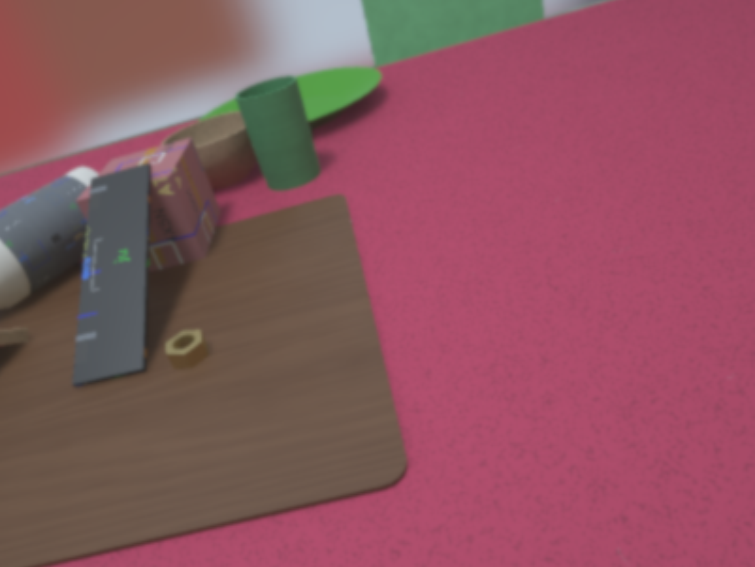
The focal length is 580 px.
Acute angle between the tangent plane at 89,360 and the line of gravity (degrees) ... 62
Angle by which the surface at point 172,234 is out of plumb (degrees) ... 0
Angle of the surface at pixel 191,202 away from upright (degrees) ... 1
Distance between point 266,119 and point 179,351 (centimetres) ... 22.0
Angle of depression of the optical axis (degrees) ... 32
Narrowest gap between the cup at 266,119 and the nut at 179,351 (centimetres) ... 19.9
